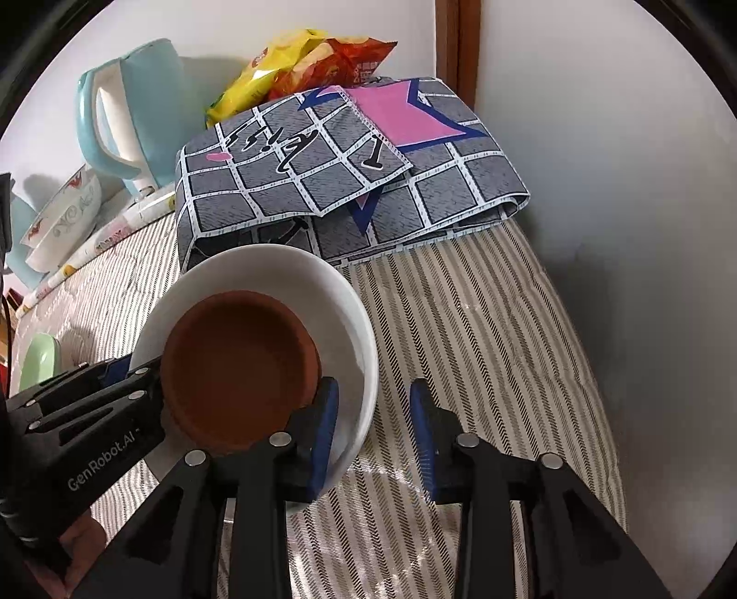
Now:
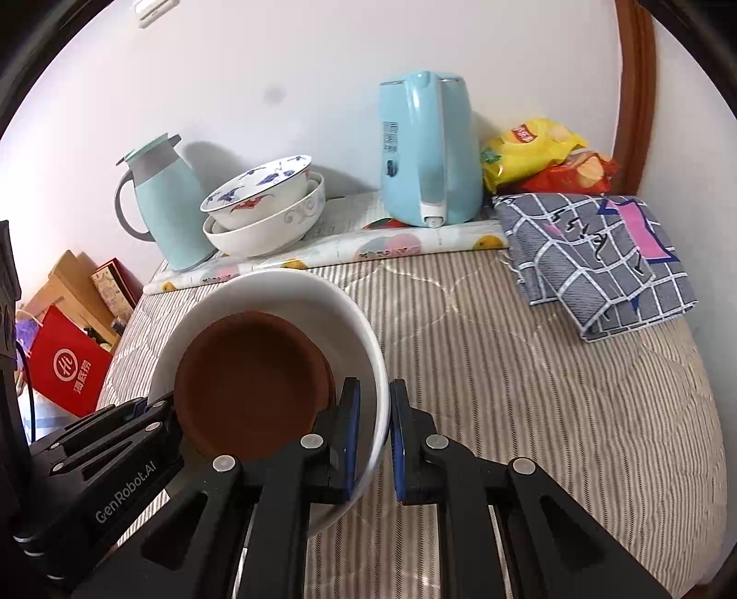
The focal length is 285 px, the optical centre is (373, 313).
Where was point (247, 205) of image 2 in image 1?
[34, 232]
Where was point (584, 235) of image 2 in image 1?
[270, 145]
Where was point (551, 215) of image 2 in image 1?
[226, 140]
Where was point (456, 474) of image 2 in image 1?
on the gripper
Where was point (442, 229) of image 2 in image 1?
[144, 200]
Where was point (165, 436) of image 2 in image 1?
on the gripper
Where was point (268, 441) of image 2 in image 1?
on the gripper
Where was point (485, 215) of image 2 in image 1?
hidden
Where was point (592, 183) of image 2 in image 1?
[301, 75]
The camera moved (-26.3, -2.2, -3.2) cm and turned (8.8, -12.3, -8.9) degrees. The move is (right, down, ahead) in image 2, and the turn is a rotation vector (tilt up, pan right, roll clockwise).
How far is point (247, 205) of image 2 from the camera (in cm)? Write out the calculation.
Same point in image 1: (34, 232)
Lens distortion: too large to triangulate
Depth ~ 30.4 cm
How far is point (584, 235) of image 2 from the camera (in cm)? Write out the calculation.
Same point in image 1: (270, 145)
Lens distortion: too large to triangulate
Depth ~ 25.3 cm
